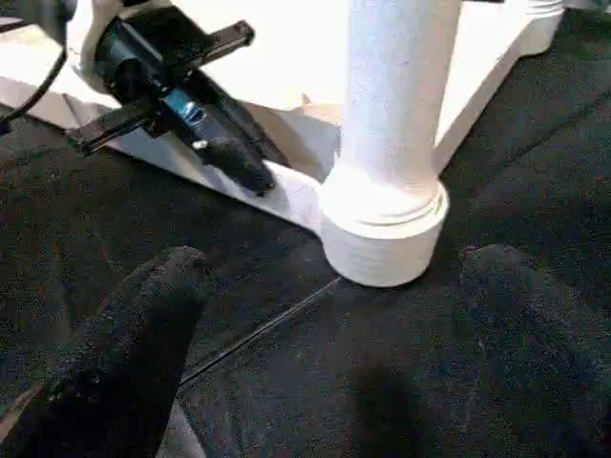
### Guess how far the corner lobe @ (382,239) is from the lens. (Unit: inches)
7.6 inches, roughly.

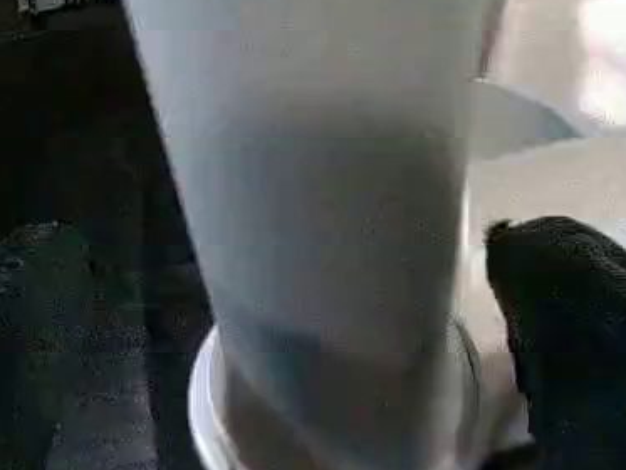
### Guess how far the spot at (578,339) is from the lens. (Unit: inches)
3.2 inches, roughly.

